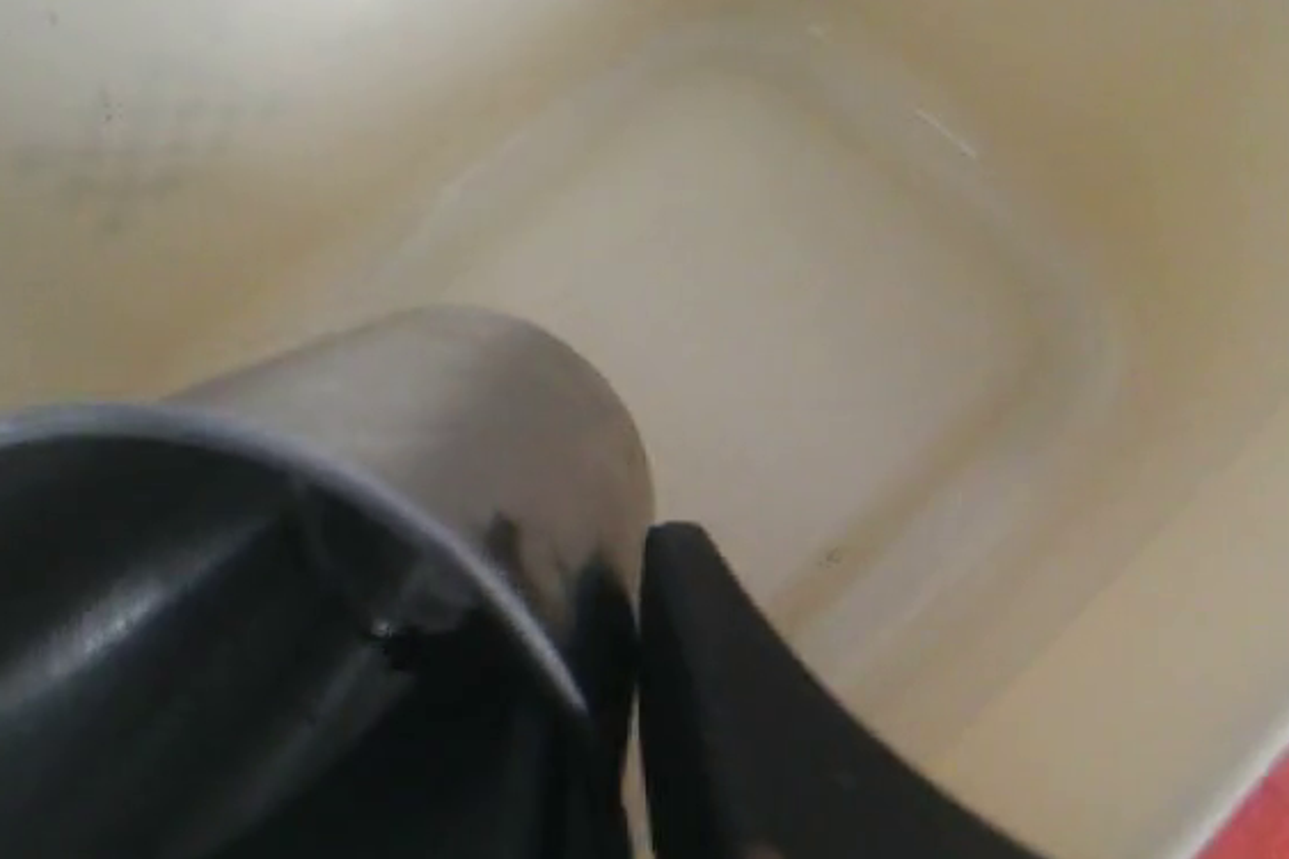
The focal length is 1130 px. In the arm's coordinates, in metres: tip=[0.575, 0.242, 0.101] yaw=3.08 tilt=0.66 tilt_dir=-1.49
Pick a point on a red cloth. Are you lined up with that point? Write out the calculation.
Red cloth: pixel (1253, 853)
Where the gripper would land if lowered straight down: (660, 623)
Gap right in the picture ~ 0.090 m
Gap up in the picture ~ -0.033 m
Picture right, in the arm's axes = (cos(yaw), sin(yaw)) = (cos(3.08), sin(3.08)) = (-0.998, 0.062)
Picture up, in the arm's axes = (-sin(yaw), cos(yaw)) = (-0.062, -0.998)
Move = gap right * picture right + gap up * picture up = 0.090 * (-0.998, 0.062) + (-0.033) * (-0.062, -0.998) = (-0.088, 0.039) m
New position = tip + move = (0.575, 0.242) + (-0.088, 0.039) = (0.487, 0.281) m
Distance to move = sqrt((-0.088)**2 + 0.039**2) = 0.096 m
Lined up (within 0.02 m)? 0.096 >= 0.02, so no
